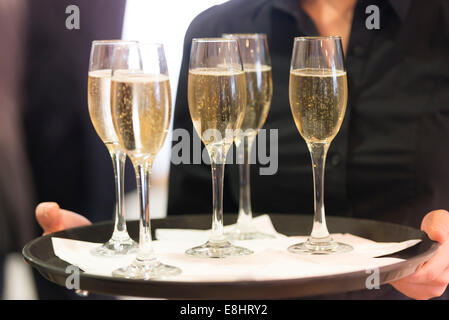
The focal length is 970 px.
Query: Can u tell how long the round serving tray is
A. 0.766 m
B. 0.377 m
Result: B.
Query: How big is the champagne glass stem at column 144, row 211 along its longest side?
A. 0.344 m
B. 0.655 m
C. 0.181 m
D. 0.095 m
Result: D.
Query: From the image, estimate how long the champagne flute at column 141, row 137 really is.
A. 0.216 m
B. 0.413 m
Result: A.
